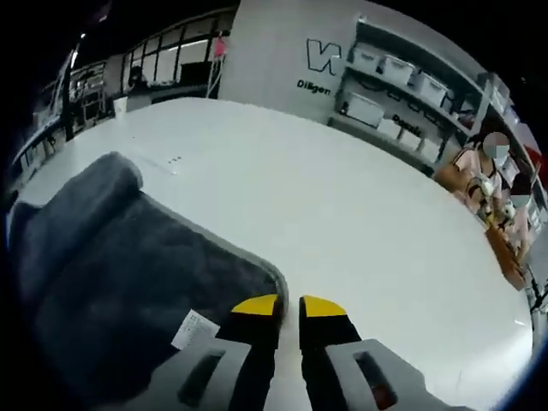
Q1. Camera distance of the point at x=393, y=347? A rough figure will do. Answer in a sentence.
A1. The depth is 0.11 m.

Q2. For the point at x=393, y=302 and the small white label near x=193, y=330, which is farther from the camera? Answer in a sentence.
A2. The point at x=393, y=302 is farther.

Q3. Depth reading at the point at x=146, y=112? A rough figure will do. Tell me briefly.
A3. 0.50 m or so.

